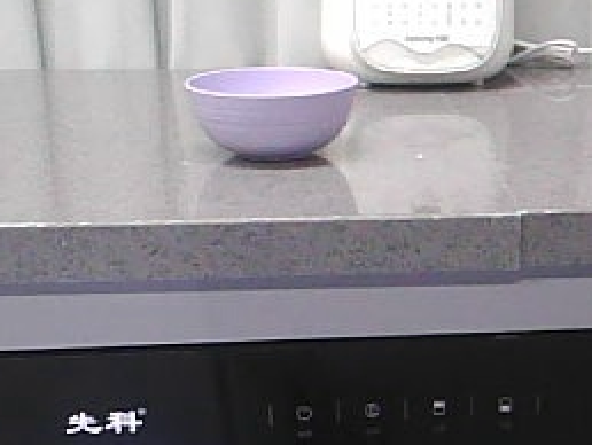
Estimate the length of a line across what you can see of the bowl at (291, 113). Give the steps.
Actual size ≈ 11.4 cm
Edges: (196, 113), (347, 113)
Apparent size = 347 - 196 = 151 px
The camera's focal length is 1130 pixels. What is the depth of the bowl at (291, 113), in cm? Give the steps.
Depth = focal length * actual size / apparent size = 1130 * 11.4 / 151 = 85.3 cm
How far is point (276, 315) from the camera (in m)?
0.768
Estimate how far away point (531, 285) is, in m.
0.777
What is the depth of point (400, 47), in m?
1.151
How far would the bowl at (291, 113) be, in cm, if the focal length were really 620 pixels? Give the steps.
Depth = focal length * actual size / apparent size = 620 * 11.4 / 151 = 46.8 cm
